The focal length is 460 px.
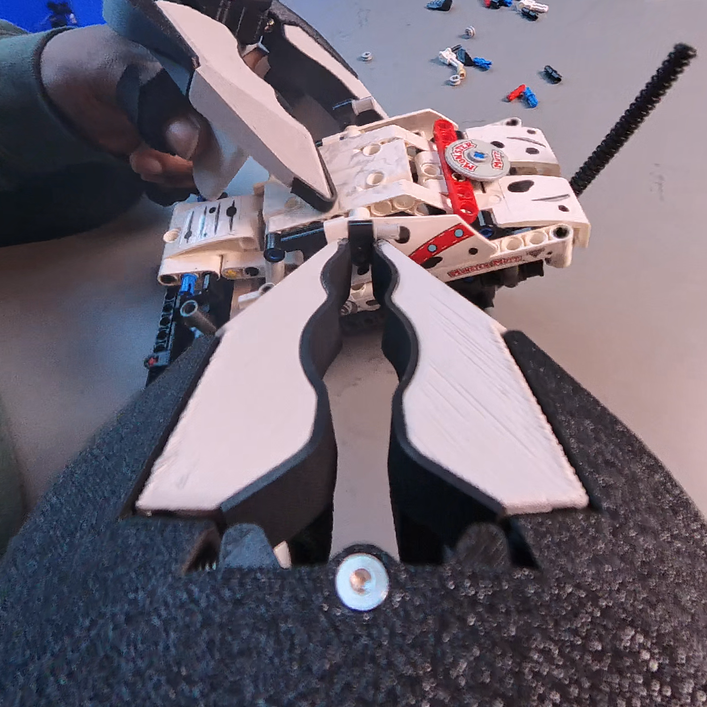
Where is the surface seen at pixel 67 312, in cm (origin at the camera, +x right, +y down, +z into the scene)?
(-16.8, -2.7, 27.5)

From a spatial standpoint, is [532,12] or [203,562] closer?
[203,562]

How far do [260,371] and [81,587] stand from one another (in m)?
0.040

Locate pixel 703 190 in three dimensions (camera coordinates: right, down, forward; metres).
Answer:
(0.183, -0.086, 0.223)

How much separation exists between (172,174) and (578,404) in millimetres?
220

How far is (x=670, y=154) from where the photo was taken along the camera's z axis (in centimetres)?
23.8

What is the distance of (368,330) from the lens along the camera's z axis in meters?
0.228

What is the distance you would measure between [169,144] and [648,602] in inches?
7.83

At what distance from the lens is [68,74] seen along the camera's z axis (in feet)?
0.678

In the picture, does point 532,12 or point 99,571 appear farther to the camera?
point 532,12

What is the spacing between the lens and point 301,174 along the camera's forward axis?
150 millimetres

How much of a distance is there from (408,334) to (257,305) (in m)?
0.035

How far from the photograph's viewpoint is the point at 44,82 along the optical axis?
0.215m

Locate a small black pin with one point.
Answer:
(359, 233)

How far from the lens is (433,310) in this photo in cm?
10.1

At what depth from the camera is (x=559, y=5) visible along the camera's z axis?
321mm

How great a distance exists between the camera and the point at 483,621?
0.174 feet
